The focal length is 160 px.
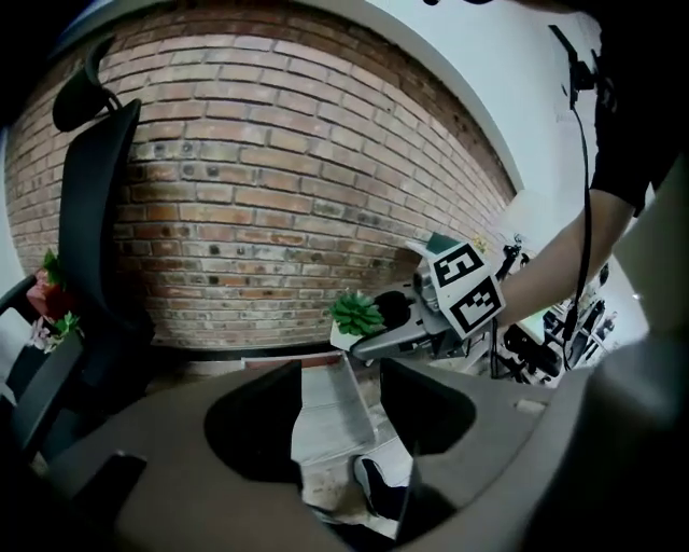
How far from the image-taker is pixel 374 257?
0.722 m

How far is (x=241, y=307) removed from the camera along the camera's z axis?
23.71 inches

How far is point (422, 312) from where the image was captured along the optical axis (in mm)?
186

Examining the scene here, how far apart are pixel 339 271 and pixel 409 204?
0.420 m

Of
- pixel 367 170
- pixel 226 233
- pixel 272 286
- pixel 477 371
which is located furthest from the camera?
pixel 477 371

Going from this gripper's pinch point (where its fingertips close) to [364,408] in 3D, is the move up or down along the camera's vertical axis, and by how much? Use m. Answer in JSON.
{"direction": "down", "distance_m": 0.304}

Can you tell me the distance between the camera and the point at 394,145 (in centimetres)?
48.1

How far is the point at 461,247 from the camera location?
0.171 metres

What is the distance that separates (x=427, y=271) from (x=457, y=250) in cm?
4.4

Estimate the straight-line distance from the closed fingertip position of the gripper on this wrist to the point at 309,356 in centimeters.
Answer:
43.2

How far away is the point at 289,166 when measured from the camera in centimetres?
41.5

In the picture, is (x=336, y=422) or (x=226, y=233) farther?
(x=226, y=233)

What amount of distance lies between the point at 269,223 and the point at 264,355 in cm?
68.4

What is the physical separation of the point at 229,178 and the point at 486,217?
1471mm

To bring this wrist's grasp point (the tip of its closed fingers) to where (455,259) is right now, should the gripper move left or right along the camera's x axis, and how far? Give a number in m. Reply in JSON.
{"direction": "right", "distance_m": 0.122}

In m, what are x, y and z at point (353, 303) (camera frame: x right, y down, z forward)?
(0.014, 0.033, 0.215)

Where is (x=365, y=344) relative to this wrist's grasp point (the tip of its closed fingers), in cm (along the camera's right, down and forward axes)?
(1.9, 2.7, 8.2)

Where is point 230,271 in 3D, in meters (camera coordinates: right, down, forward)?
(-0.395, -0.028, 0.510)

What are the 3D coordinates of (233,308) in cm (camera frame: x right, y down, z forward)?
(-44.9, 12.2, 58.8)

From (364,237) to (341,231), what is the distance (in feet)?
0.346

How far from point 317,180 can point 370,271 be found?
45.3 centimetres

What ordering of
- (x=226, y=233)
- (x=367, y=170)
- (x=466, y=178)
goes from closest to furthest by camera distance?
1. (x=226, y=233)
2. (x=367, y=170)
3. (x=466, y=178)

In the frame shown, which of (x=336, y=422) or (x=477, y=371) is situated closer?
(x=336, y=422)

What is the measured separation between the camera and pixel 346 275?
28.28 inches

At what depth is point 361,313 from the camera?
210 mm

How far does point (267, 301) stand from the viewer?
2.083 feet

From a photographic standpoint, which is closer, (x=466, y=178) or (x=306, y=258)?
(x=306, y=258)
